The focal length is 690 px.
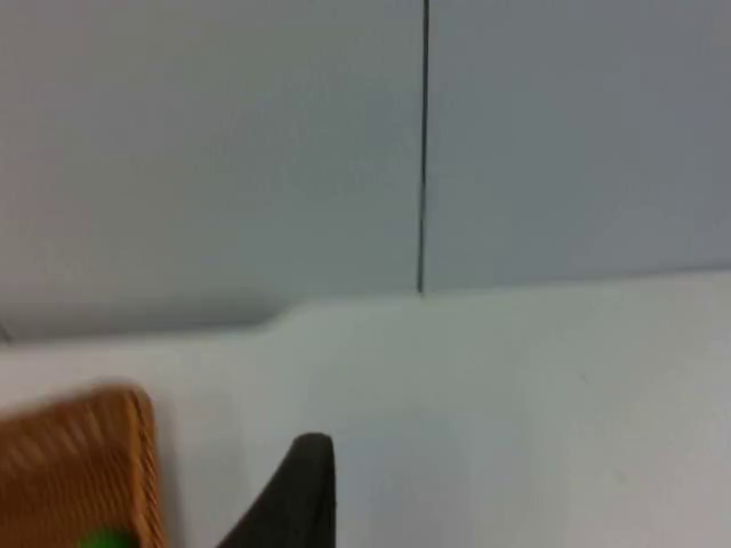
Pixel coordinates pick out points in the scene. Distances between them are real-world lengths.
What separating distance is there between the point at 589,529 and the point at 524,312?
0.677 ft

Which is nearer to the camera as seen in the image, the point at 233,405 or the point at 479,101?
the point at 479,101

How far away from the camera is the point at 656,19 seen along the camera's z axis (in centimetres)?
46.1

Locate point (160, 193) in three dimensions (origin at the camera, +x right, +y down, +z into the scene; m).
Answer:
(-0.159, -0.079, 0.547)

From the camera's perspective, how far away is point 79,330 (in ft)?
2.220

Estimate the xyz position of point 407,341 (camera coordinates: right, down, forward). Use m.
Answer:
(0.039, 0.043, 0.623)

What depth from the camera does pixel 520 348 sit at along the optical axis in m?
0.611

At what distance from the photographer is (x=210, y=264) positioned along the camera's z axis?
2.012 feet

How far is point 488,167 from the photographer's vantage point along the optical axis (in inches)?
21.52

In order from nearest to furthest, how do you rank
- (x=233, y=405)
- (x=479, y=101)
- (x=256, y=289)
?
(x=479, y=101) < (x=233, y=405) < (x=256, y=289)

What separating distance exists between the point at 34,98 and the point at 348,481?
35.1 cm

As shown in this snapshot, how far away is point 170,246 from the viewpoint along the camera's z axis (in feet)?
1.944

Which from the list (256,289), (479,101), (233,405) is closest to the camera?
(479,101)

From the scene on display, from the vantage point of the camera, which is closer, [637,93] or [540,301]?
[637,93]

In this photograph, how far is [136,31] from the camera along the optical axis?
0.442 m

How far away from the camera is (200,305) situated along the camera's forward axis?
657mm

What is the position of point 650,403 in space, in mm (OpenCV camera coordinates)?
(231, 89, 567)

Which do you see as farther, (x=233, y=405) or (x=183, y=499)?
(x=233, y=405)

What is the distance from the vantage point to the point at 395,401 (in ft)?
1.903

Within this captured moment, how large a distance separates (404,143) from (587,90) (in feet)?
0.440

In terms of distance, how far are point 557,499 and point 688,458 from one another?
10.8 cm

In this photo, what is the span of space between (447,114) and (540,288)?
0.225 m

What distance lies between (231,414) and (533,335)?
273mm
